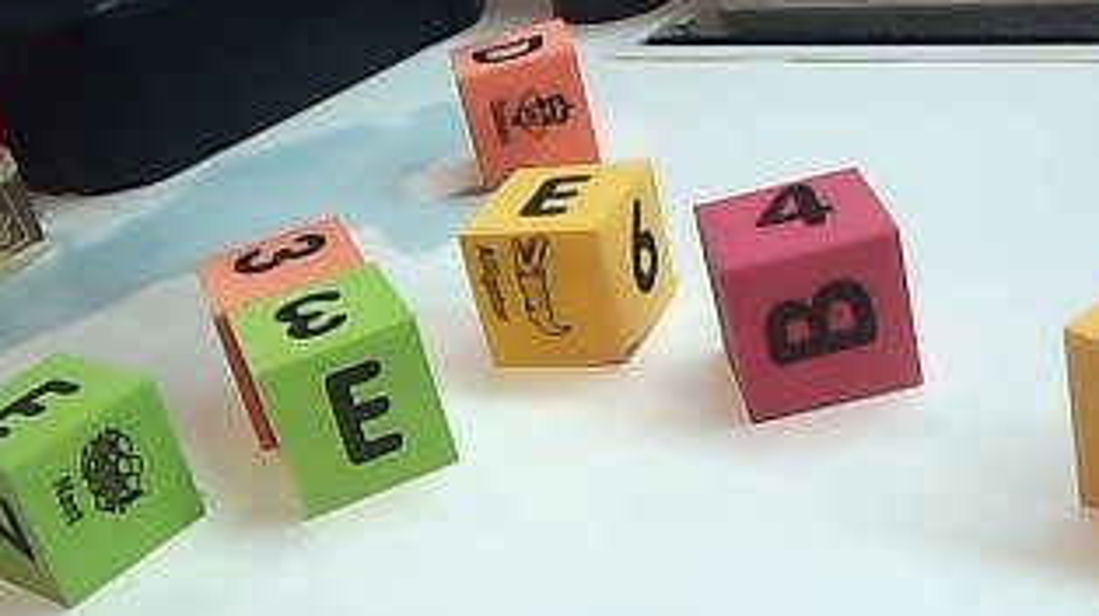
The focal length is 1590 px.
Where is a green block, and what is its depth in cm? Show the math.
Pixel: (61, 474)
Edge pixels: (14, 381), (121, 569)
Size in the image = √((121 - 14)² + (569 - 381)²) = 216 px
Actual size ≈ 6.6 cm
Distance = focal length × actual size / size in the image = 1590 × 6.6 / 216 = 48.6 cm
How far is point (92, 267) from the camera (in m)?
0.703
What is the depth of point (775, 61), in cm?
73.4
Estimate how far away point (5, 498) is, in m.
0.447
